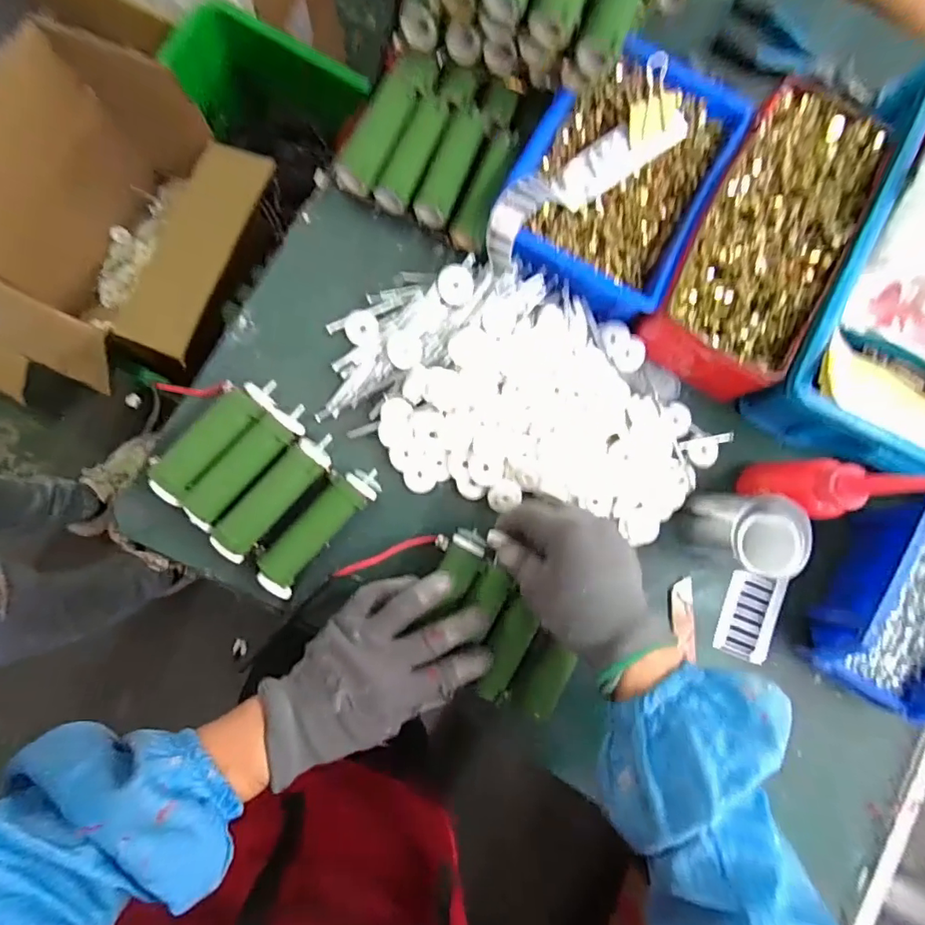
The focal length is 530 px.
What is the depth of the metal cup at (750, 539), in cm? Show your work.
Edge pixels: (683, 509), (811, 551)
True size: about 10.6 cm
Size in pixels = sqrt((811 - 683)^2 + (551 - 509)^2) = 135 px
Distance from the camera = focal length * true size / size in pixels = 530 * 10.6 / 135 = 41.6 cm
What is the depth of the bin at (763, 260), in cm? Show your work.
Edge pixels: (848, 102), (688, 385)
True size: about 27.2 cm
Size in pixels = sqrt((848 - 688)^2 + (385 - 102)^2) = 325 px
Distance from the camera = focal length * true size / size in pixels = 530 * 27.2 / 325 = 44.4 cm
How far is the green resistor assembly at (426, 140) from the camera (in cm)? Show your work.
Edge pixels: (365, 108), (505, 176)
True size: about 13.0 cm
Size in pixels = sqrt((505 - 365)^2 + (176 - 108)^2) = 156 px
Distance from the camera = focal length * true size / size in pixels = 530 * 13.0 / 156 = 44.2 cm
